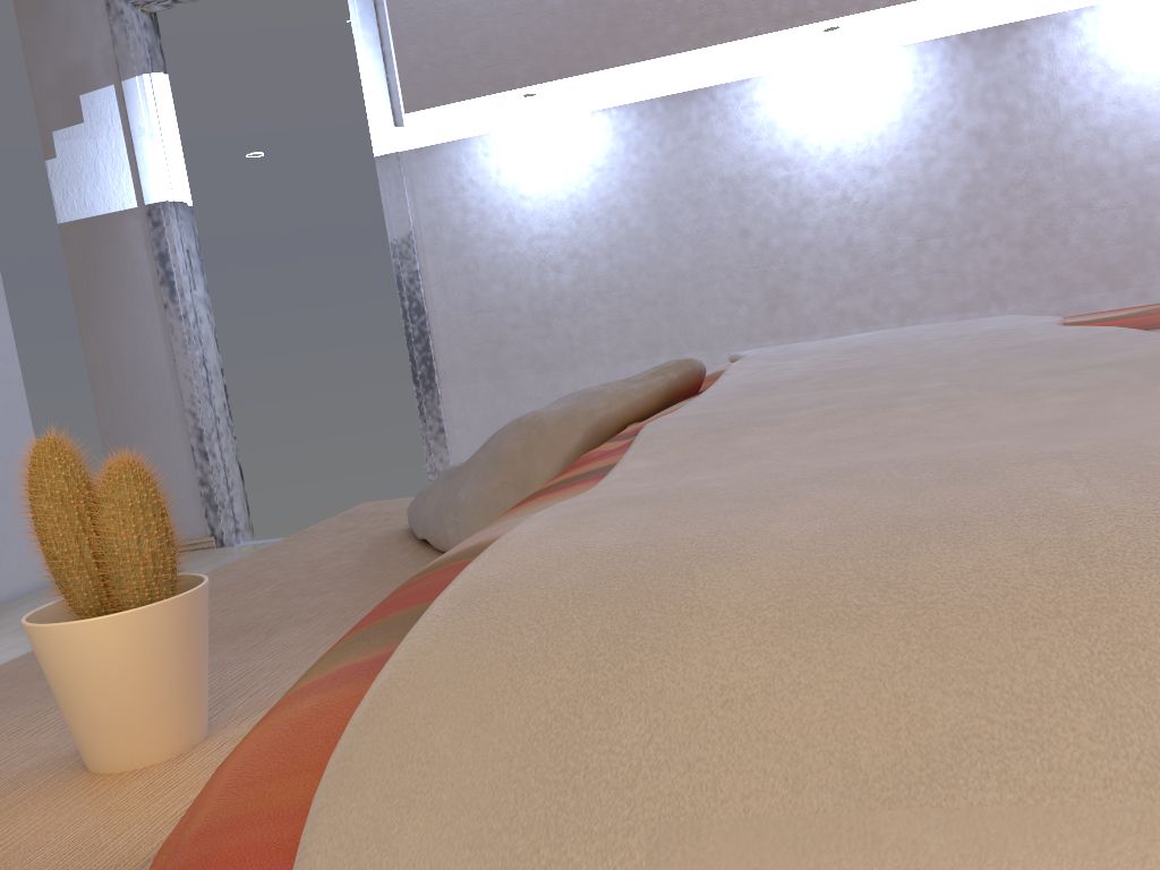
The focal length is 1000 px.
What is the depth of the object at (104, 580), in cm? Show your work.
Endpoints: (120, 450), (118, 773)
Actual size: about 26.8 cm
Size in pixels = sqrt((120 - 118)^2 + (773 - 450)^2) = 323 px
Distance from the camera = focal length * actual size / size in pixels = 1000 * 26.8 / 323 = 83.0 cm
